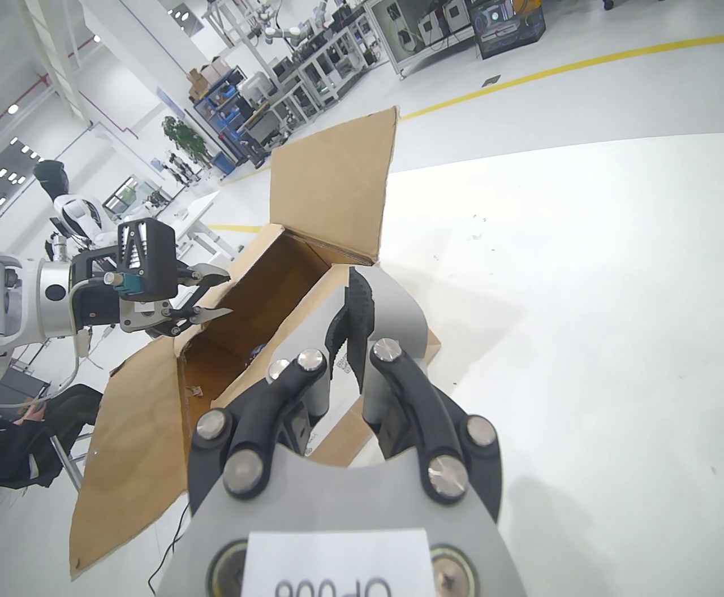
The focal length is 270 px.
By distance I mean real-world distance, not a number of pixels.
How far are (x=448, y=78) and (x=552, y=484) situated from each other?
3.053 meters

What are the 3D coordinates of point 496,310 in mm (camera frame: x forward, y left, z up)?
(310, -167, -27)

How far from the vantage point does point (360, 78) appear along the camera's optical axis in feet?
13.728

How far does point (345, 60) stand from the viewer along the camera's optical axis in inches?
150.93

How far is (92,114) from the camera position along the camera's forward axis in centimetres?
465.2

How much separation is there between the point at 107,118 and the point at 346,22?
468.2 centimetres

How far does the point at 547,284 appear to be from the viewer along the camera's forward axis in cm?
29.3

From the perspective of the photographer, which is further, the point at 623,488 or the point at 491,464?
the point at 623,488

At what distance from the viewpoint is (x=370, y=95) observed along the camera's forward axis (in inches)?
133.15

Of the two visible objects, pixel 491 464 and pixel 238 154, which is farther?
pixel 238 154

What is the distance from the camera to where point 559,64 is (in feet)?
5.076

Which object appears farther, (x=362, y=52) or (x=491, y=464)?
(x=362, y=52)

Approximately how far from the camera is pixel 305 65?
357.4 cm

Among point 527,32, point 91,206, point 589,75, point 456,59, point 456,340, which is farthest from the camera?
point 456,59

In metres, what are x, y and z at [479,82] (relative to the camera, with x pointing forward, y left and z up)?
(1.997, -0.984, 1.586)

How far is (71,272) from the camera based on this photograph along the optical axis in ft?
0.751

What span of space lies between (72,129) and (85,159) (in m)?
0.699

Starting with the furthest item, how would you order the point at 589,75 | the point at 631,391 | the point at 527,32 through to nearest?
1. the point at 527,32
2. the point at 589,75
3. the point at 631,391

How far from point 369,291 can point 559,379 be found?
9.71 inches

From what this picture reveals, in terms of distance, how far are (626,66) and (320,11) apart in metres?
3.999

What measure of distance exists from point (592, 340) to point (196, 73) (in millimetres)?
5610

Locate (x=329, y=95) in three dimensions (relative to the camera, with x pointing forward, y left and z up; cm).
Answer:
(398.6, 34.7, 287.6)

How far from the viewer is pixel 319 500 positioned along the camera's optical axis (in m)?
0.053
